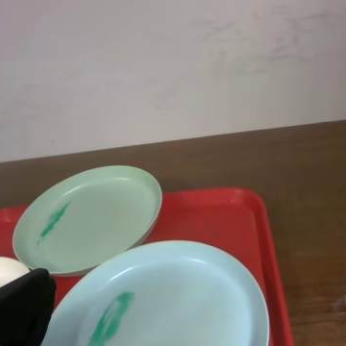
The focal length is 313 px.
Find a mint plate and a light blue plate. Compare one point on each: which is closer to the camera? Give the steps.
Mint plate: pixel (89, 216), depth ≈ 42.1 cm
Light blue plate: pixel (176, 289), depth ≈ 30.1 cm
Comparison: 30.1 < 42.1
Closer: light blue plate
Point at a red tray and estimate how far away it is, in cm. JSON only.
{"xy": [257, 216], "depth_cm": 37.5}
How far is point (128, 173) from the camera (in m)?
0.47
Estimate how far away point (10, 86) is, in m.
0.59
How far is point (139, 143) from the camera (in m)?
0.64
